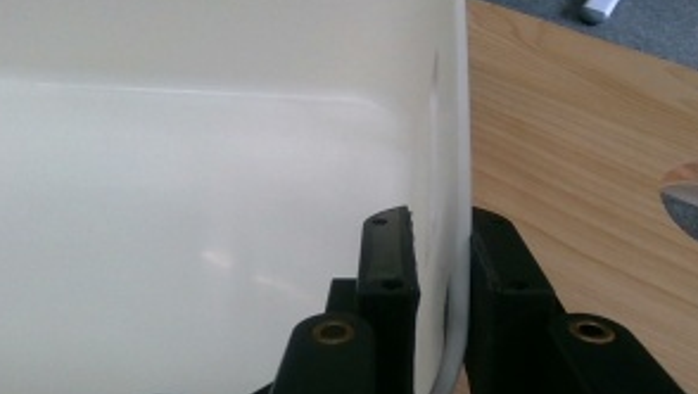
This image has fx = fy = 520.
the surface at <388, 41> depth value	21.5 cm
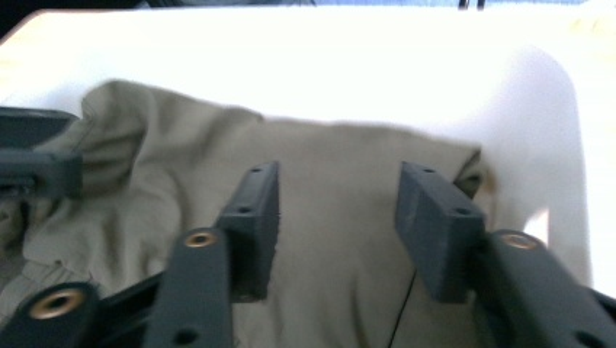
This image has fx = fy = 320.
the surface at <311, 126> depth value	19.9 cm
